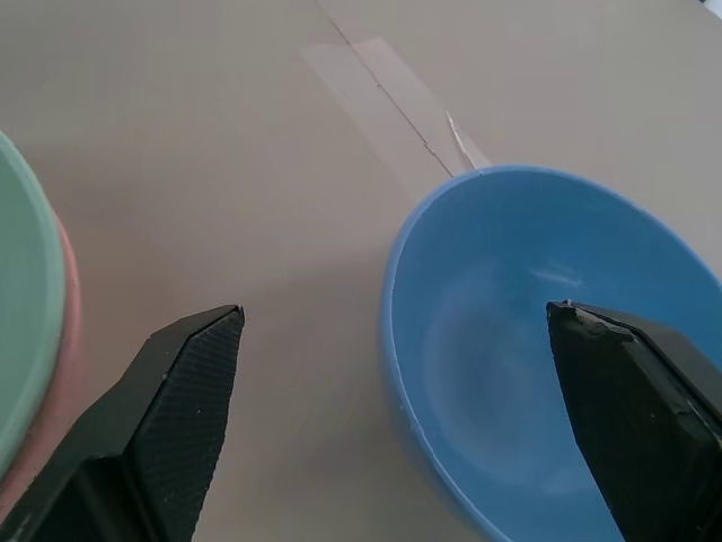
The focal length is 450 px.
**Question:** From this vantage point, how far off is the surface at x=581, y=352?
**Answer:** 8.5 centimetres

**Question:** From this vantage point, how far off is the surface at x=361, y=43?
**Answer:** 26.7 centimetres

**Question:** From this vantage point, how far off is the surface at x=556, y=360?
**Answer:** 9.5 centimetres

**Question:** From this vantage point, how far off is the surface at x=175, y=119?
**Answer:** 20.7 centimetres

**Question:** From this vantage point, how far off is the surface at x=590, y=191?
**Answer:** 17.9 centimetres

